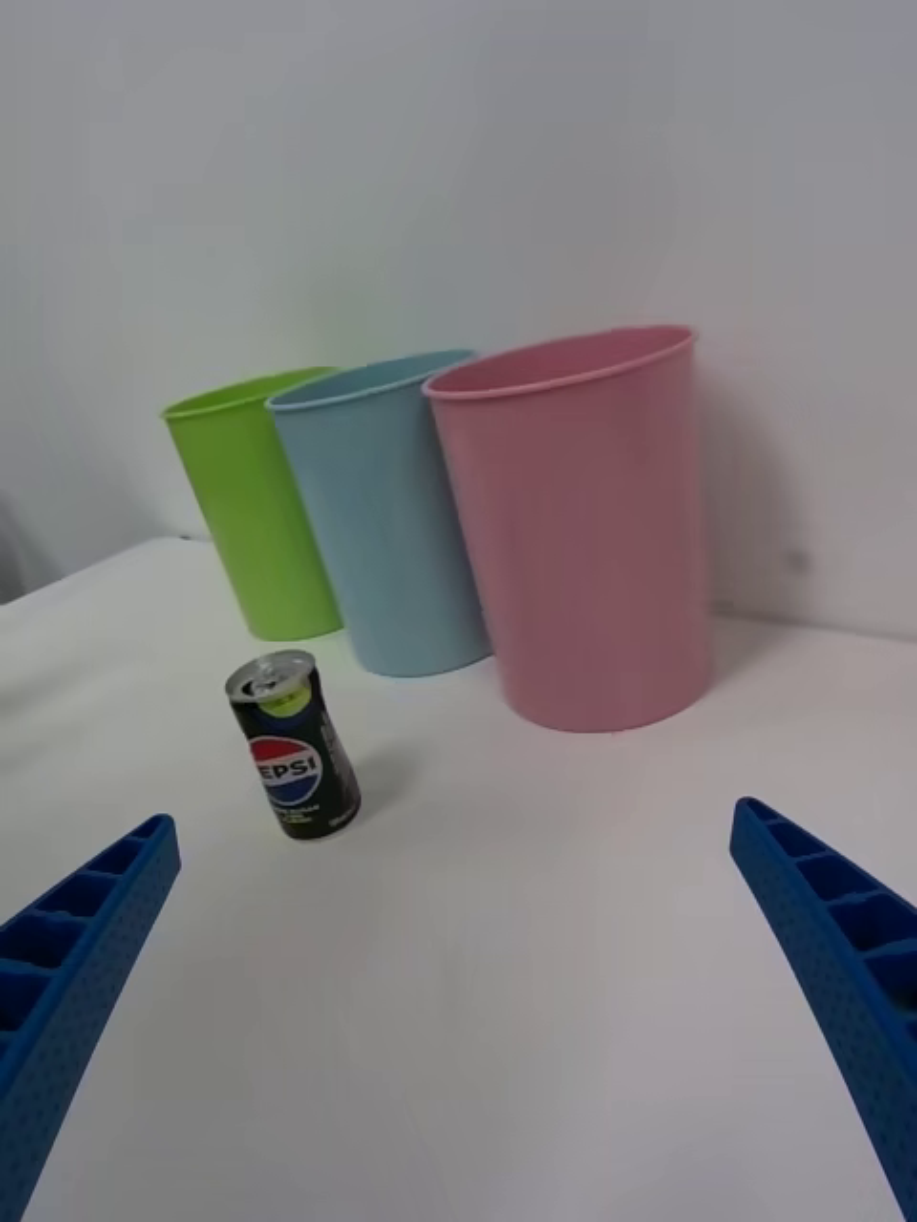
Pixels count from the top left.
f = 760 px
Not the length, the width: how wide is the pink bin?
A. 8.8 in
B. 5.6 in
B. 5.6 in
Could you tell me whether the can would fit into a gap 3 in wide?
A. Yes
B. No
A. Yes
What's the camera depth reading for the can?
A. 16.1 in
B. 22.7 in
A. 16.1 in
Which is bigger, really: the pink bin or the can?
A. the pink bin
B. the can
A. the pink bin
